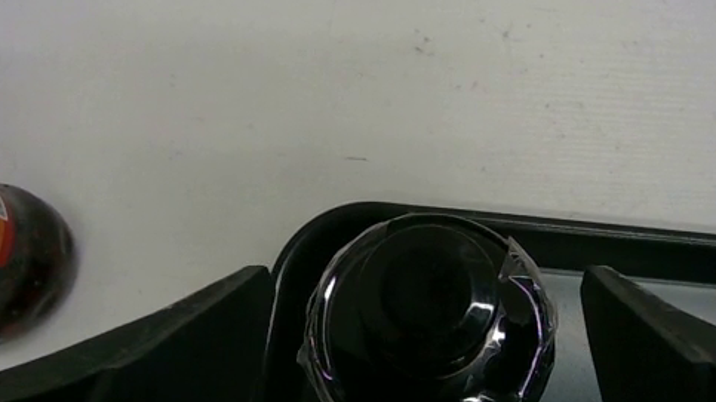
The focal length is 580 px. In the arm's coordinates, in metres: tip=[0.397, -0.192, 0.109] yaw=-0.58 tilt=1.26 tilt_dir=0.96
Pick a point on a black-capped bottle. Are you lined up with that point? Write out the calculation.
Black-capped bottle: at (429, 334)
Spot straight below the gripper: (424, 280)
Offset right in the picture ~ -0.001 m
Offset up in the picture ~ -0.022 m
Picture right, in the arm's axes = (cos(yaw), sin(yaw)) = (cos(-0.58), sin(-0.58)) = (0.836, -0.548)
Picture up, in the arm's axes = (-sin(yaw), cos(yaw)) = (0.548, 0.836)
Move = offset right * picture right + offset up * picture up = -0.001 * (0.836, -0.548) + (-0.022) * (0.548, 0.836) = (-0.013, -0.018) m
Goal = tip + move = (0.397, -0.192) + (-0.013, -0.018) = (0.384, -0.210) m
Length of the move = sqrt((-0.013)**2 + (-0.018)**2) = 0.022 m
Lined up (within 0.02 m)? 0.022 >= 0.02, so no
